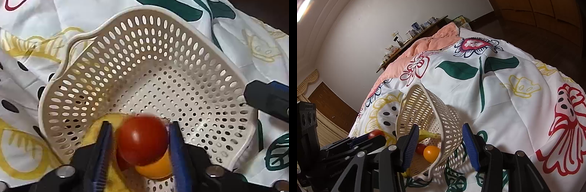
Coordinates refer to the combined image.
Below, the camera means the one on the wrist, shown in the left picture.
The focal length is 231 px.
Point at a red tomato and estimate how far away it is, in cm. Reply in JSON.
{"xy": [142, 140], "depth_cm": 11.2}
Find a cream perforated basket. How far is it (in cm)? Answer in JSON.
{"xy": [151, 50], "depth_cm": 25.4}
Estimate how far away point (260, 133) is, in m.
0.218
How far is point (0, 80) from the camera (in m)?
0.196
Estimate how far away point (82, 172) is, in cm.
7.8
